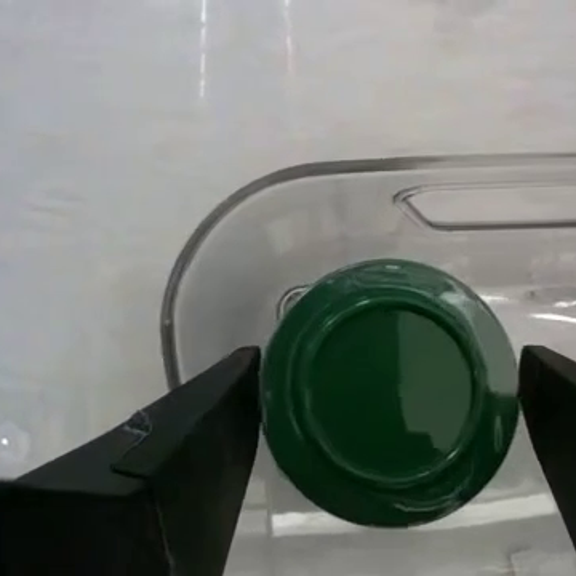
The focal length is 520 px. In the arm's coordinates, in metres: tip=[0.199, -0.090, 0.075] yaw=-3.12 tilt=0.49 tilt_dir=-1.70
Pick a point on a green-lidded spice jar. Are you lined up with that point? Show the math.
Green-lidded spice jar: pixel (386, 415)
Where the gripper would land: (403, 375)
Error right in the image ≈ -0.006 m
Error up in the image ≈ -0.006 m
Image right, in the arm's axes = (cos(yaw), sin(yaw)) = (cos(-3.12), sin(-3.12)) = (-1.000, -0.022)
Image up, in the arm's axes = (-sin(yaw), cos(yaw)) = (0.022, -1.000)
Move = error right * image right + error up * image up = -0.006 * (-1.000, -0.022) + (-0.006) * (0.022, -1.000) = (0.006, 0.006) m
Goal = tip + move = (0.199, -0.090) + (0.006, 0.006) = (0.205, -0.084) m
Length of the move = sqrt(0.006^2 + 0.006^2) = 0.008 m
Lined up (within 0.02 m)? 0.008 < 0.02, so yes
